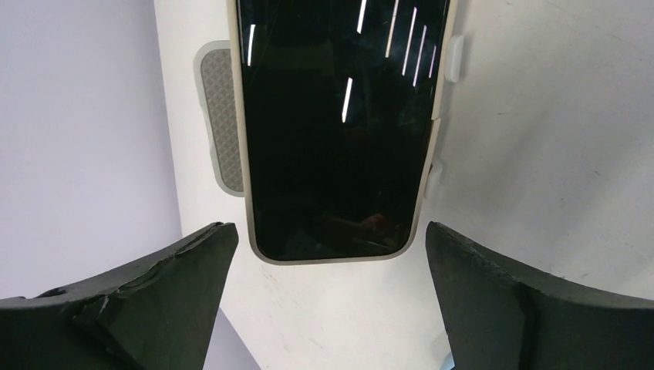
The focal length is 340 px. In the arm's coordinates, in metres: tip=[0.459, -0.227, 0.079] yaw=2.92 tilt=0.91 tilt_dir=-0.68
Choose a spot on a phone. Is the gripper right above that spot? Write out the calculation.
Phone: pixel (337, 59)
Where the gripper would land: (328, 229)
Offset right in the picture ≈ -0.002 m
Offset up in the picture ≈ 0.071 m
Picture right, in the arm's axes = (cos(yaw), sin(yaw)) = (cos(2.92), sin(2.92)) = (-0.976, 0.220)
Picture up, in the arm's axes = (-sin(yaw), cos(yaw)) = (-0.220, -0.976)
Move = offset right × picture right + offset up × picture up = -0.002 × (-0.976, 0.220) + 0.071 × (-0.220, -0.976) = (-0.014, -0.070) m
New position = tip + move = (0.459, -0.227) + (-0.014, -0.070) = (0.445, -0.297) m
Length of the move = √((-0.014)² + (-0.070)²) = 0.071 m
Lined up (within 0.02 m)? 0.071 ≥ 0.02, so no
